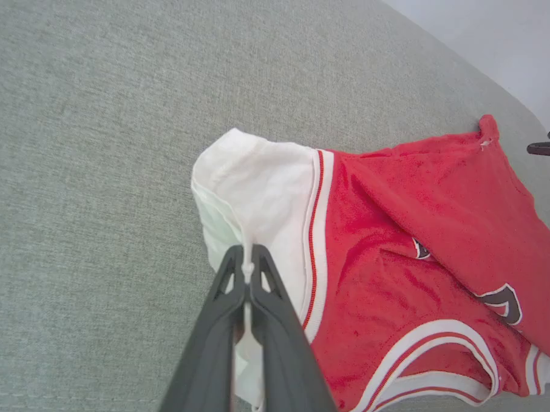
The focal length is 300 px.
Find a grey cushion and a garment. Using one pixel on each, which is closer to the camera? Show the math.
Grey cushion: pixel (54, 105), depth: about 15.1 cm
Garment: pixel (431, 275), depth: about 23.9 cm
Depths: 15.1 < 23.9
Answer: grey cushion
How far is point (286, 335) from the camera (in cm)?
7.1
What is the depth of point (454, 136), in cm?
28.8
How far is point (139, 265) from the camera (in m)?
0.16
